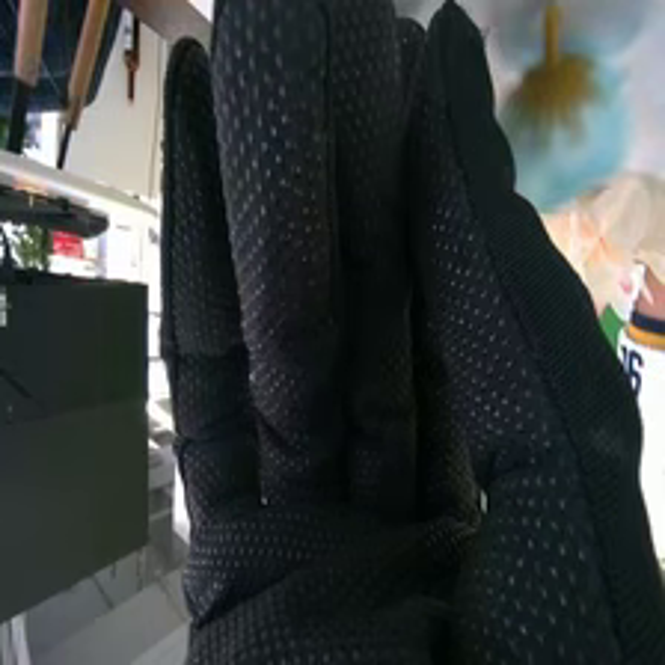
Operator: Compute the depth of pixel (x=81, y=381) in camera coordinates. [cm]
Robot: ~67.6 centimetres
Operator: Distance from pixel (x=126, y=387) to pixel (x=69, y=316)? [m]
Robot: ~0.139 metres
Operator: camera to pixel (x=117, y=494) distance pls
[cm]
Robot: ~73.9 centimetres
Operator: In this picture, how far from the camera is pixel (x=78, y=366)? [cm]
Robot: ~67.1 centimetres
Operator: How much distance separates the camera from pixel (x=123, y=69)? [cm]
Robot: ~174.8 centimetres
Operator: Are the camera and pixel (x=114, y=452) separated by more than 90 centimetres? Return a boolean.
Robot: false
